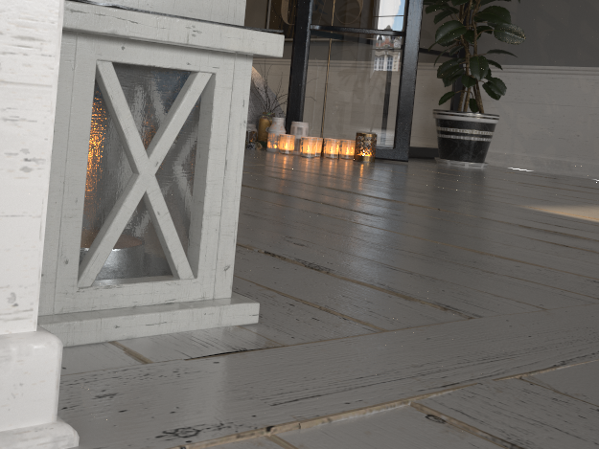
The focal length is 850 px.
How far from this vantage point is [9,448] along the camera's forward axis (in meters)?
0.55

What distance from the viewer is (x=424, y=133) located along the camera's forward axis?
509 centimetres

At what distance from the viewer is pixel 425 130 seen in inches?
201

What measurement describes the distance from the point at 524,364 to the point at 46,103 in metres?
0.58

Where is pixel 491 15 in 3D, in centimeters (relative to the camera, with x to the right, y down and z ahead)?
(96, -104, 421)

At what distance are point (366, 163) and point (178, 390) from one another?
346cm

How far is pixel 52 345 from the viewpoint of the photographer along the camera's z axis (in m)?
0.57

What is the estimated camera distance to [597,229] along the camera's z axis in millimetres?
2257

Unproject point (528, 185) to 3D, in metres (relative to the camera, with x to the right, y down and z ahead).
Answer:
(0.97, -0.17, 3.67)

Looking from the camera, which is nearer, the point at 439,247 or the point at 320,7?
the point at 439,247

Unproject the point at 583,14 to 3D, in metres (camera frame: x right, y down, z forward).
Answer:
(1.55, -1.15, 4.65)

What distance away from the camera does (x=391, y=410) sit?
0.74m

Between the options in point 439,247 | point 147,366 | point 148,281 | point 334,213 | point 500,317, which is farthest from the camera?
point 334,213

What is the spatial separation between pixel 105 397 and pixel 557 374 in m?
0.46

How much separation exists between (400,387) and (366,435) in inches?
4.7

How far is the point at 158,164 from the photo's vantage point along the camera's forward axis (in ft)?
2.83

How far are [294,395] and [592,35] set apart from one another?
14.3ft

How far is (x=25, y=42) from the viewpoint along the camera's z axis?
21.0 inches

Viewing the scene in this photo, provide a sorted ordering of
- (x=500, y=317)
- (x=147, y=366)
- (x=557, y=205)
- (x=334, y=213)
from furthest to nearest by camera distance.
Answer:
(x=557, y=205), (x=334, y=213), (x=500, y=317), (x=147, y=366)

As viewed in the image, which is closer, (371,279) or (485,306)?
(485,306)

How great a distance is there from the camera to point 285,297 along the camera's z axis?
1110 millimetres

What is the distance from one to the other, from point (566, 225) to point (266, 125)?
244 centimetres

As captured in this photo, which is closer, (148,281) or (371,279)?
(148,281)
